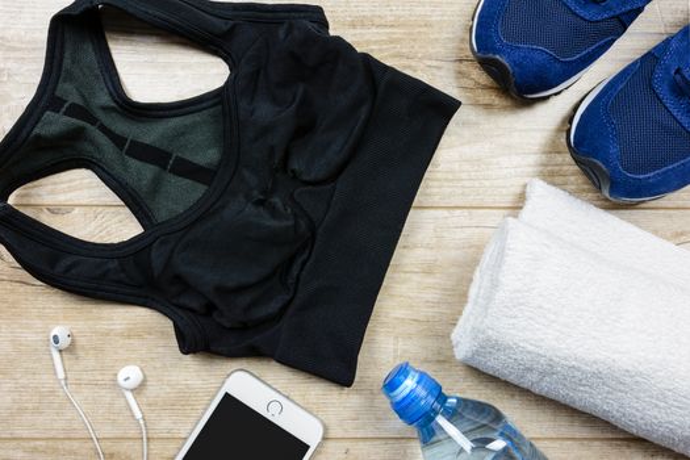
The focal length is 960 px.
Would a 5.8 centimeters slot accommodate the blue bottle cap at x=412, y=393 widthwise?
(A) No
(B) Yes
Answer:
B
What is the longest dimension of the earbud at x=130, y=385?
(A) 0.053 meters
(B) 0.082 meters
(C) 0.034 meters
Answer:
C
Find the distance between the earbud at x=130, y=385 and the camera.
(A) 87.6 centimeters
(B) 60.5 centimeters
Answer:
B
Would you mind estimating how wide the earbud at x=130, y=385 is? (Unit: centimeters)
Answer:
1.4 centimeters
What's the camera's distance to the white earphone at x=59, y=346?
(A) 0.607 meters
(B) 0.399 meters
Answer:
A
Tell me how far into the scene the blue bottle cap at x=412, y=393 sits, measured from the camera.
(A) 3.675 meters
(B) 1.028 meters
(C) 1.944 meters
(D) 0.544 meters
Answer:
D
